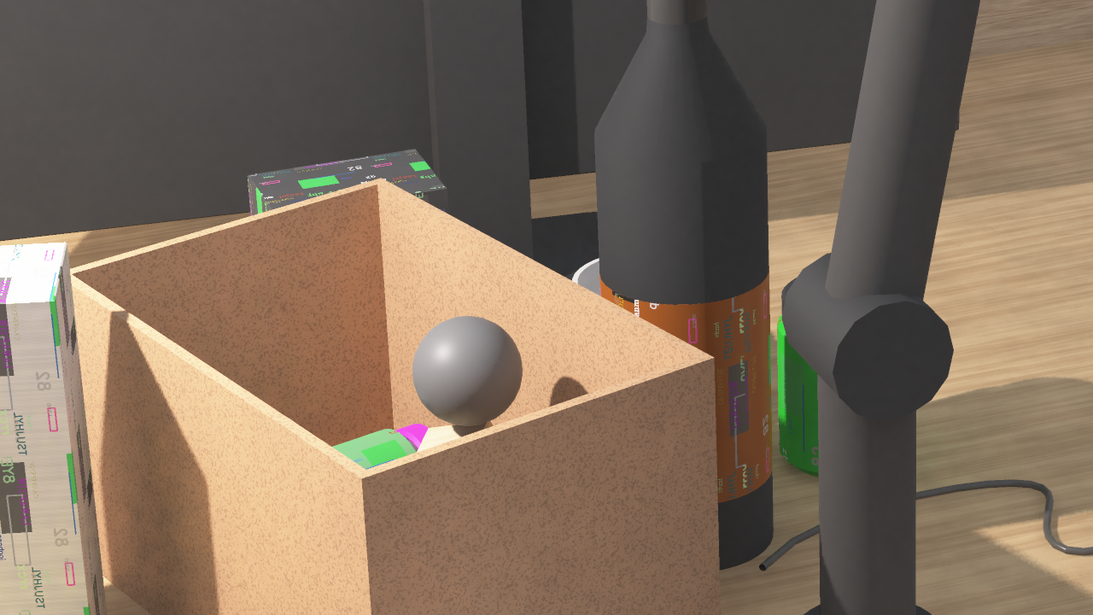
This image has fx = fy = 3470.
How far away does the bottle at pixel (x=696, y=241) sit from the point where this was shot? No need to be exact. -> 1.7 meters
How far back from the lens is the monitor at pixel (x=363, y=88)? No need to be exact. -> 2.1 meters
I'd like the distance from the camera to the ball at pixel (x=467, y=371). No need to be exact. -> 1.7 meters
